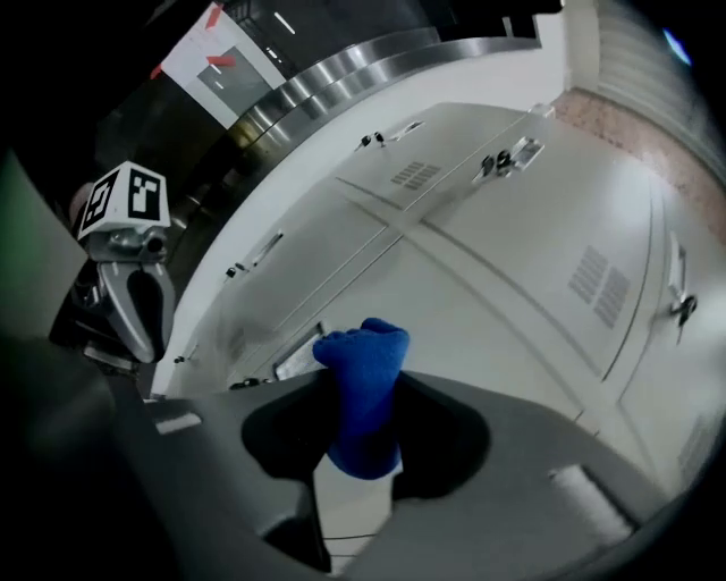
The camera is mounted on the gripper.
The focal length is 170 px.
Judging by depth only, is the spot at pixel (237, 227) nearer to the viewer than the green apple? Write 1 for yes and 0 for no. I can't find the green apple in this picture.
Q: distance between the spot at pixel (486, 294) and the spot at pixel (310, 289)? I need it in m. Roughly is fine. 0.22 metres
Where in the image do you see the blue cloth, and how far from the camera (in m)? (364, 353), 0.09 metres
